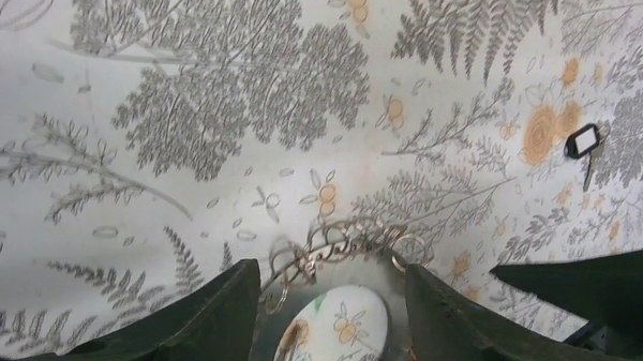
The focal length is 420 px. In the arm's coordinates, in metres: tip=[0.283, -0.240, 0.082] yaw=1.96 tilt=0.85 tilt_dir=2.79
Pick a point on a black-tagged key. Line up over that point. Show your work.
Black-tagged key: at (581, 141)
Where the gripper would land: (249, 227)
Offset right in the picture ≈ 0.298 m
Offset up in the picture ≈ 0.024 m
Picture right, in the arm's axes = (cos(yaw), sin(yaw)) = (cos(1.96), sin(1.96)) = (-0.379, 0.925)
Picture up, in the arm's axes = (-sin(yaw), cos(yaw)) = (-0.925, -0.379)
Move = offset right * picture right + offset up * picture up = 0.298 * (-0.379, 0.925) + 0.024 * (-0.925, -0.379) = (-0.135, 0.267) m
Goal = tip + move = (0.283, -0.240) + (-0.135, 0.267) = (0.148, 0.027) m
Length of the move = sqrt((-0.135)^2 + 0.267^2) = 0.299 m
Lined up to begin with (within 0.02 m)? 0.299 >= 0.02, so no
